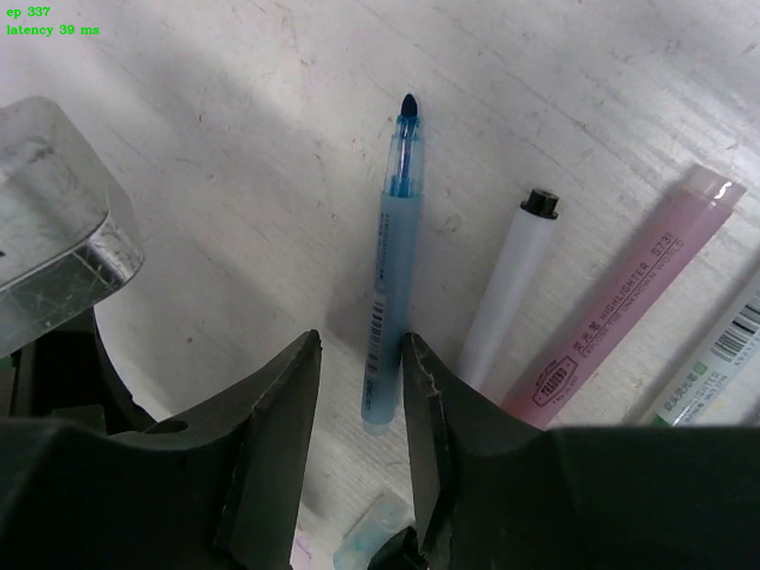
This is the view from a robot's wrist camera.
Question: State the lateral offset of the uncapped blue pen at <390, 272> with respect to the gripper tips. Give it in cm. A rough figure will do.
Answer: 1 centimetre to the right.

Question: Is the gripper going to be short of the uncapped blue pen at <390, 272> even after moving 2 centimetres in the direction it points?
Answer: No.

